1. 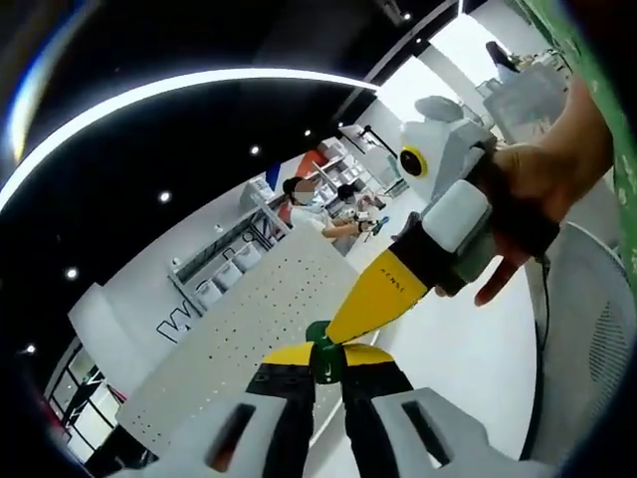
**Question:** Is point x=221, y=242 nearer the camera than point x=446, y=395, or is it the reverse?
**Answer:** point x=446, y=395

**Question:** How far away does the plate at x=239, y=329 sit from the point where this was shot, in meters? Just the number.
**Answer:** 0.37

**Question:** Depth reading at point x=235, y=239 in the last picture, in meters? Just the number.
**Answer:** 2.96

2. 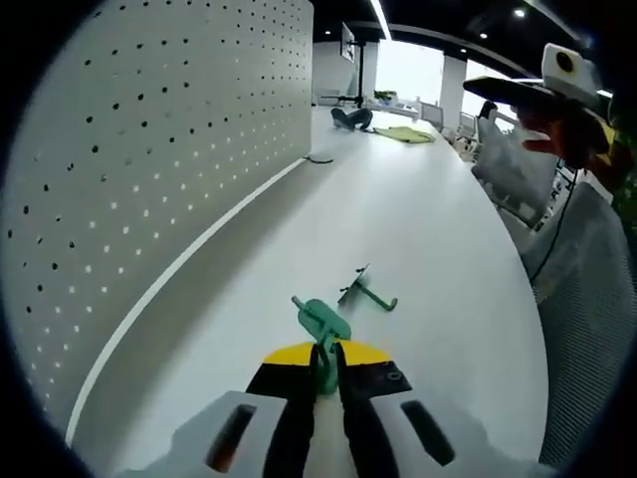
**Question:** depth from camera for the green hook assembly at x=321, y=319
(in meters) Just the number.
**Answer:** 0.15

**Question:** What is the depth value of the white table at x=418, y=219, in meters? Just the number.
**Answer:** 0.27

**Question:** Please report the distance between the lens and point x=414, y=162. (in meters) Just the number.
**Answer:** 0.46

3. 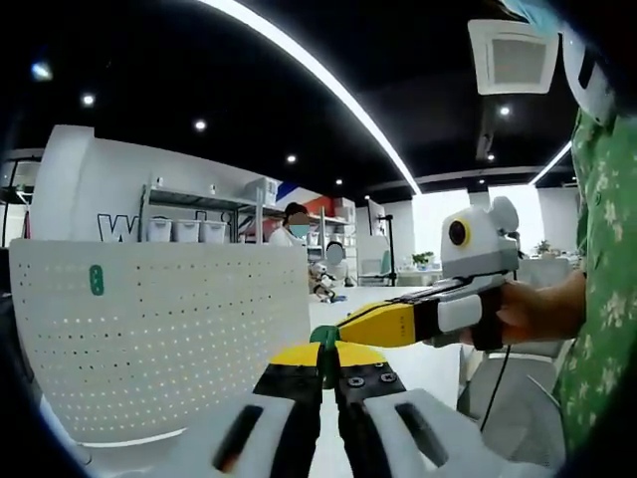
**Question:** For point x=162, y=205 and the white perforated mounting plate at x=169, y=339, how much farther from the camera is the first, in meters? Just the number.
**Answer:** 1.79

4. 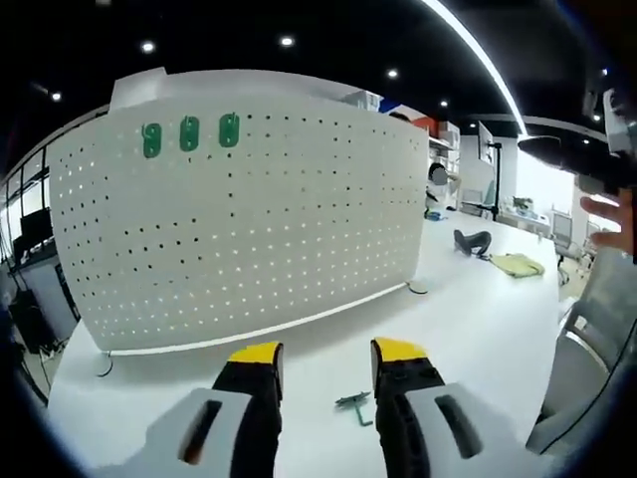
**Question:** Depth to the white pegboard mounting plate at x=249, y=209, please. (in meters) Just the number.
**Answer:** 0.26

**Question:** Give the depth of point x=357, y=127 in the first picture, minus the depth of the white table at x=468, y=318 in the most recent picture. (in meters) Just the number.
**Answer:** 1.70

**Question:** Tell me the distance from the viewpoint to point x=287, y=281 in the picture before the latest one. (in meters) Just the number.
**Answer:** 0.51

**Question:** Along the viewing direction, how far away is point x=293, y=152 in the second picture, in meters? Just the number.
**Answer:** 0.37

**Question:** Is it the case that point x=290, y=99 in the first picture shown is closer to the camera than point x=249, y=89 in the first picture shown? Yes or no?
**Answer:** No

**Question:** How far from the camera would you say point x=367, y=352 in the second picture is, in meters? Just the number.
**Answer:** 0.08

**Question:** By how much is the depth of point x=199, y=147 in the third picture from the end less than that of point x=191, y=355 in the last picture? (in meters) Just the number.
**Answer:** 0.08

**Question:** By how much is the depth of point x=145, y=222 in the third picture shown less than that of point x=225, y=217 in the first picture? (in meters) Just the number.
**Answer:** 1.62

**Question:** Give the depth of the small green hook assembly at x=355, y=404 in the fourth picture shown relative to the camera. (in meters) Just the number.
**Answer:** 0.20

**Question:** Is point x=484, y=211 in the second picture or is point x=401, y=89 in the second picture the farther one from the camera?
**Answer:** point x=401, y=89 in the second picture

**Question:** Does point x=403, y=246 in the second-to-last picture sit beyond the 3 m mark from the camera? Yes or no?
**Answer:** Yes

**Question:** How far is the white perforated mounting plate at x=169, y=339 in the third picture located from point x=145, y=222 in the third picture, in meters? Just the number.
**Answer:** 1.88

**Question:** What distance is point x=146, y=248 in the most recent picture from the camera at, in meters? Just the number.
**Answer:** 0.20

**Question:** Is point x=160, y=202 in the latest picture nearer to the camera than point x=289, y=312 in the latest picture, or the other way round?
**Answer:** point x=160, y=202 in the latest picture

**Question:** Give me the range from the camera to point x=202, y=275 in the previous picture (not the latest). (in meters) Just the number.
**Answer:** 0.33

